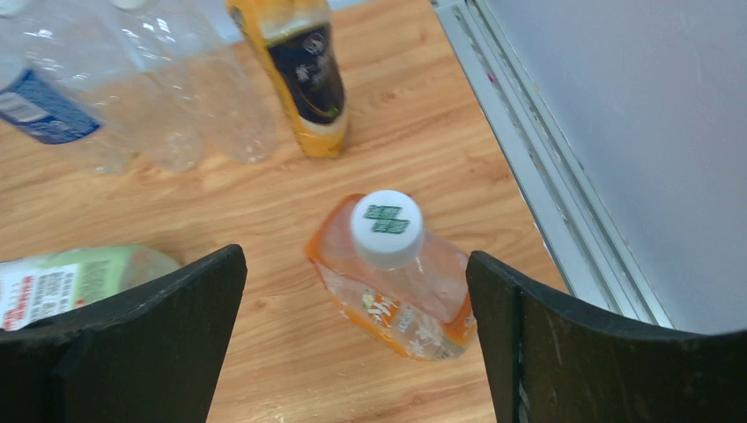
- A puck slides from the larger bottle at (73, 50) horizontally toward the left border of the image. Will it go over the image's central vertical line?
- No.
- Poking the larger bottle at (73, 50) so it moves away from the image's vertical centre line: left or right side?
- Right.
